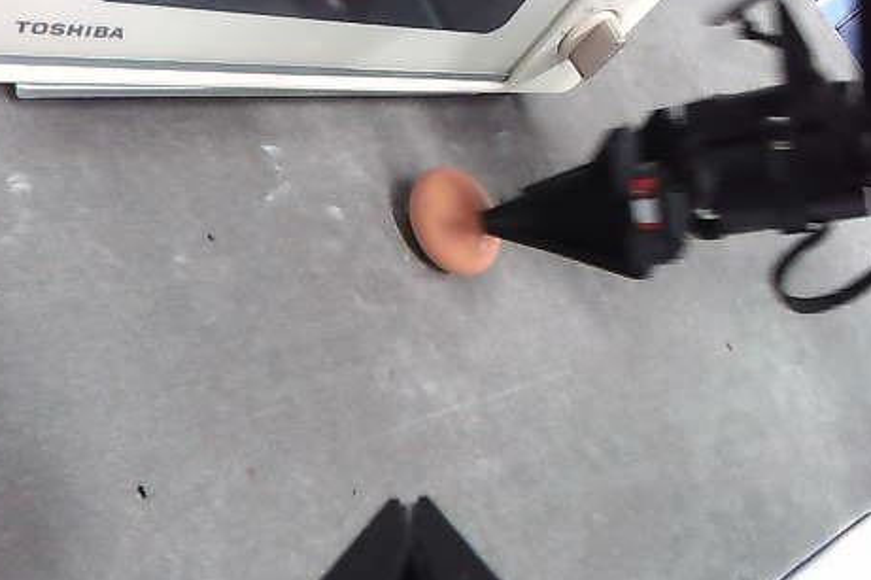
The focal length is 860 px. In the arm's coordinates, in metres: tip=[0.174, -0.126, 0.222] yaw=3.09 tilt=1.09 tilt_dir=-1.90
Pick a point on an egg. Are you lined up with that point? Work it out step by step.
Egg: at (448, 218)
Spot straight below the gripper: below the picture
Error right in the picture: about 0.110 m
Error up in the picture: about 0.258 m
Picture right, in the arm's axes = (cos(yaw), sin(yaw)) = (cos(3.09), sin(3.09)) = (-0.999, 0.052)
Picture up, in the arm's axes = (-sin(yaw), cos(yaw)) = (-0.052, -0.999)
Move = error right * picture right + error up * picture up = 0.110 * (-0.999, 0.052) + 0.258 * (-0.052, -0.999) = (-0.123, -0.252) m
New position = tip + move = (0.174, -0.126) + (-0.123, -0.252) = (0.051, -0.378) m
Distance to move = sqrt((-0.123)^2 + (-0.252)^2) = 0.280 m
Lined up (within 0.02 m)? 0.280 >= 0.02, so no
